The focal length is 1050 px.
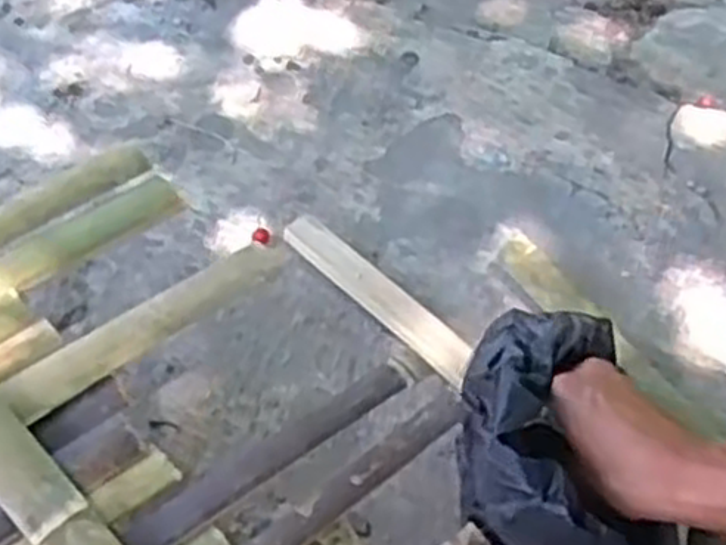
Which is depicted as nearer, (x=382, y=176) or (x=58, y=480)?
(x=58, y=480)

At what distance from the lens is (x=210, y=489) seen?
61.0cm

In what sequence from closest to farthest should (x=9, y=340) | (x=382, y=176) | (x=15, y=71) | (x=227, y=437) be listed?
(x=9, y=340) < (x=227, y=437) < (x=382, y=176) < (x=15, y=71)

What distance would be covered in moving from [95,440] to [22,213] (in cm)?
17.7

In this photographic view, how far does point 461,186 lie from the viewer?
92.1 cm

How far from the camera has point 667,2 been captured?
1137mm

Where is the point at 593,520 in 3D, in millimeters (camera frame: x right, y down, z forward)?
(126, 135, 576)

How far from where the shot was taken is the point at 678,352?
2.654 feet

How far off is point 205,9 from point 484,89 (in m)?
0.321

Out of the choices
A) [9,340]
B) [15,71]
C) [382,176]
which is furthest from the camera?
[15,71]

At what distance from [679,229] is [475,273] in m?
0.188

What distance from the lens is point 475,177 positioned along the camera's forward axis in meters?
0.930

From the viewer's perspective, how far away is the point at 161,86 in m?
1.028

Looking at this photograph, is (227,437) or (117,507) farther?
(227,437)

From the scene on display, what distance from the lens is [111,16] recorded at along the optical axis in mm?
1112

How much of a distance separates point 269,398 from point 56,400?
0.583 ft

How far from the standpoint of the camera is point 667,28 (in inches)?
43.03

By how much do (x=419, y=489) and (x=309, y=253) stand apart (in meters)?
0.217

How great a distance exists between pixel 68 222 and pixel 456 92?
1.461ft

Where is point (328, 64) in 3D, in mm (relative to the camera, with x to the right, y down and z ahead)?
(-35, -209, 1047)

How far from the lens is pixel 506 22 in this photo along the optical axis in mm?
1104

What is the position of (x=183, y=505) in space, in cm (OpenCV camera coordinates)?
(-10.0, 13.1, 60.2)

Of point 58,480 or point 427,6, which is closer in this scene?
point 58,480
